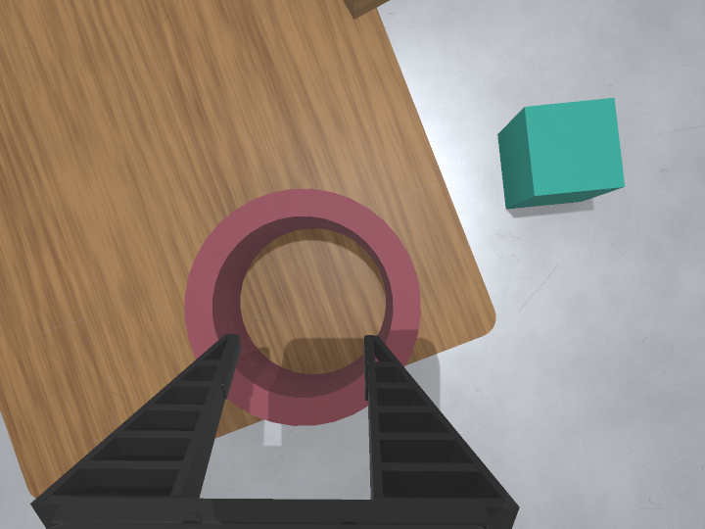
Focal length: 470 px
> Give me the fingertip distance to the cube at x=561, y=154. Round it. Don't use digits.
fourteen centimetres
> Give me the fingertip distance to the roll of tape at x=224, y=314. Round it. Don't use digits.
six centimetres
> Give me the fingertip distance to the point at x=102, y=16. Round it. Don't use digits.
twenty-one centimetres
